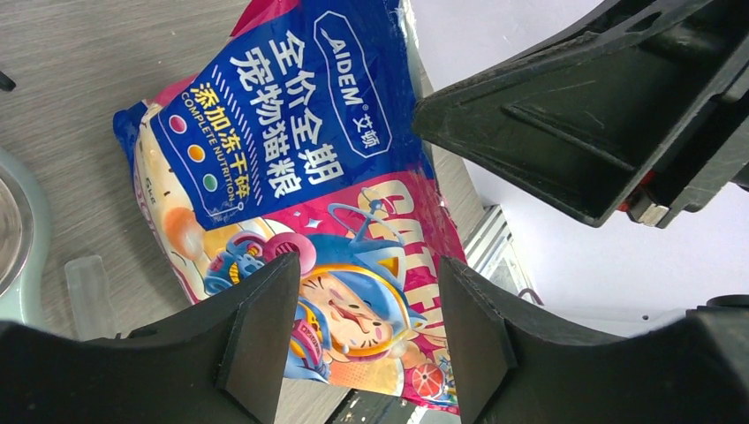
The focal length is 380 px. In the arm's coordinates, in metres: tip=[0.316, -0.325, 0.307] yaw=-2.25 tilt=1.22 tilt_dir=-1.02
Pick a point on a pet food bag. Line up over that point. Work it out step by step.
Pet food bag: pixel (279, 163)
Where the gripper would land: (208, 276)
Gap right in the image ≈ -0.001 m
Gap up in the image ≈ 0.058 m
Image right, in the arm's axes = (cos(yaw), sin(yaw)) = (cos(-2.25), sin(-2.25)) = (-0.628, -0.778)
Image up, in the arm's axes = (-sin(yaw), cos(yaw)) = (0.778, -0.628)
Move = gap right × image right + gap up × image up = -0.001 × (-0.628, -0.778) + 0.058 × (0.778, -0.628) = (0.046, -0.036) m
New position = tip + move = (0.316, -0.325) + (0.046, -0.036) = (0.362, -0.361) m
Distance to move = √(0.046² + (-0.036)²) = 0.058 m
Lined up before the move (within 0.02 m)? 0.058 ≥ 0.02, so no
